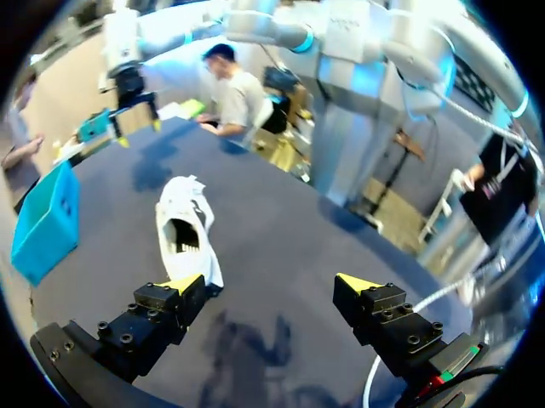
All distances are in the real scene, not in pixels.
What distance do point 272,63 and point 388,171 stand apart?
234.0 cm

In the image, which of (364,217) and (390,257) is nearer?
(390,257)

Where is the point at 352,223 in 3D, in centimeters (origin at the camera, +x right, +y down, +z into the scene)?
(20.5, 4.0, 42.3)

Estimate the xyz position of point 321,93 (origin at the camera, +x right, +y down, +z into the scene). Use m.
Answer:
(0.197, -0.449, 0.583)

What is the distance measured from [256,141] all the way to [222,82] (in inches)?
52.48

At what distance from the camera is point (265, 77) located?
2132 mm

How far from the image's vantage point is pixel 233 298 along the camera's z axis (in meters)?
0.276

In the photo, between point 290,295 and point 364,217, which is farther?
point 364,217

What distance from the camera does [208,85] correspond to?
1.694 m

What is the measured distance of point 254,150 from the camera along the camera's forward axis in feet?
7.122

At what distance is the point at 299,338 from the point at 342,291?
0.218m

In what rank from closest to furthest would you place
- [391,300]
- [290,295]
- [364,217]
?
[391,300]
[290,295]
[364,217]

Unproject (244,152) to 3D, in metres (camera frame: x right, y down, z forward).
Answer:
(-0.092, -0.195, 0.604)

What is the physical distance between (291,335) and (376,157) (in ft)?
2.395

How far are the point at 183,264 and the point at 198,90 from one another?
7.375ft

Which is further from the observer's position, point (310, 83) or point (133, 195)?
point (310, 83)

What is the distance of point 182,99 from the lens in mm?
1697

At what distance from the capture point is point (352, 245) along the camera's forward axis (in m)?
0.379

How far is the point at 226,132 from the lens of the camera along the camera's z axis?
3.427 ft

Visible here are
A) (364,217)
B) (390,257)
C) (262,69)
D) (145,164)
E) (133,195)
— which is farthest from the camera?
(262,69)

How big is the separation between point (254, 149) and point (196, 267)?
2117 millimetres

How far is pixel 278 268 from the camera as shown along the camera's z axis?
0.327 m

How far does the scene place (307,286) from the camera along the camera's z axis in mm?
305
